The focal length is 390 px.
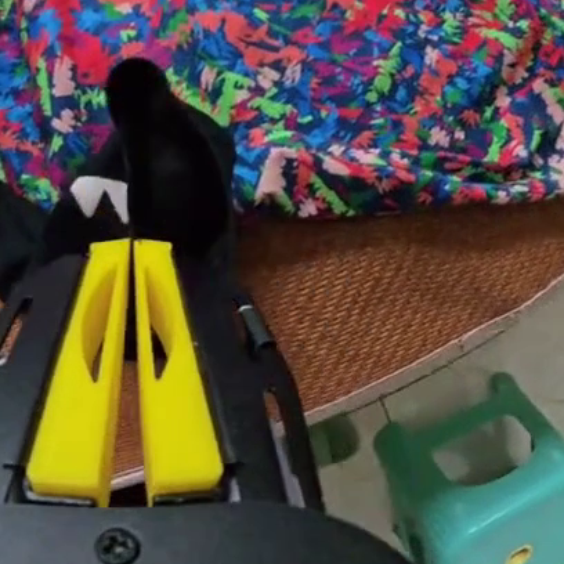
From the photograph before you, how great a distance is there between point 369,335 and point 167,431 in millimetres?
250

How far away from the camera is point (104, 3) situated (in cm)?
24.8

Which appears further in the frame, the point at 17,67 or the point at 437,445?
the point at 437,445

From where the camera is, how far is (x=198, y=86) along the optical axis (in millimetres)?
264

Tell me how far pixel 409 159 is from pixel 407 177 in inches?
1.17

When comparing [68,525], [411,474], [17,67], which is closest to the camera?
[68,525]

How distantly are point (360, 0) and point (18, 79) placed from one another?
0.298 meters

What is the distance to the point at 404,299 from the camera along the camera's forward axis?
29.8 centimetres

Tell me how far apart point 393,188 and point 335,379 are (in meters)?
0.146

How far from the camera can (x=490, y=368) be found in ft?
3.330

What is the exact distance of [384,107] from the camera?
0.279 meters

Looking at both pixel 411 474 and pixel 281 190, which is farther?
pixel 411 474

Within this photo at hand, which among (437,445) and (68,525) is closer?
(68,525)

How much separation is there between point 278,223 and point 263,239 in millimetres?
16

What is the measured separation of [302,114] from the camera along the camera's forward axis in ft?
0.897

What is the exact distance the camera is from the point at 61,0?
24.0 centimetres

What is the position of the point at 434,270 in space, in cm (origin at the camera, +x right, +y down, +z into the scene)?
(11.7, -0.7, 29.6)

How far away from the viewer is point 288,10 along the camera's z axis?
0.872ft

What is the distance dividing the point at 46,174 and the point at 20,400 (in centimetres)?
27.0

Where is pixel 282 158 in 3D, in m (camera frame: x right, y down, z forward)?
(0.003, -0.081, 0.254)

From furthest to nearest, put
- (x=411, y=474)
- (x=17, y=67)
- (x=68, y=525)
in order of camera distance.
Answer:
(x=411, y=474) > (x=17, y=67) > (x=68, y=525)

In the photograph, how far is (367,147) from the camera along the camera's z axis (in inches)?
11.03

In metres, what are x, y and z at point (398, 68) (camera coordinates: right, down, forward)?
(0.100, -0.157, 0.276)
